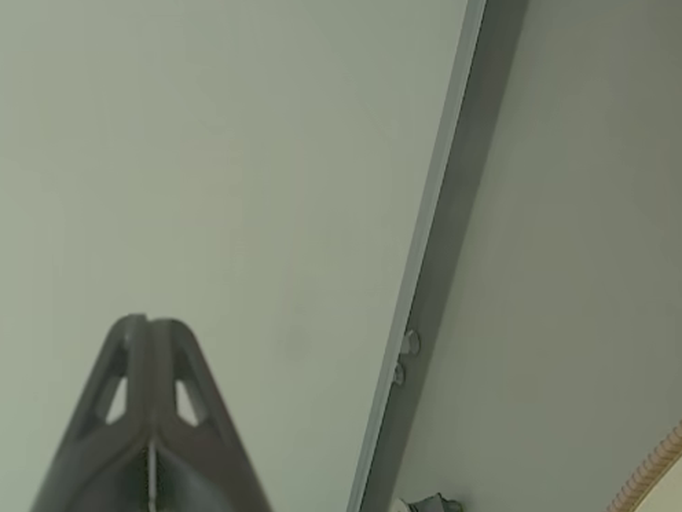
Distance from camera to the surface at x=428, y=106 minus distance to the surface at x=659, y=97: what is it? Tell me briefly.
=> Around 14.8 centimeters deeper.
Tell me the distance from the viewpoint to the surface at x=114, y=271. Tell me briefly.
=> Its depth is about 75.5 centimeters.
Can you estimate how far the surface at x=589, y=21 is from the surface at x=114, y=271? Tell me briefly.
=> Roughly 53.2 centimeters in a straight line.
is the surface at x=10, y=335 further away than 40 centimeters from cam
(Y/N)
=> Y.
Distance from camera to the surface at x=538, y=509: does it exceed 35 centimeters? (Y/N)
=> Y.
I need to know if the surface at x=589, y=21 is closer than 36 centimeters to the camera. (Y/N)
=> N.
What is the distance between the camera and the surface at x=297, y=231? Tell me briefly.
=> 81.4 centimeters or so.
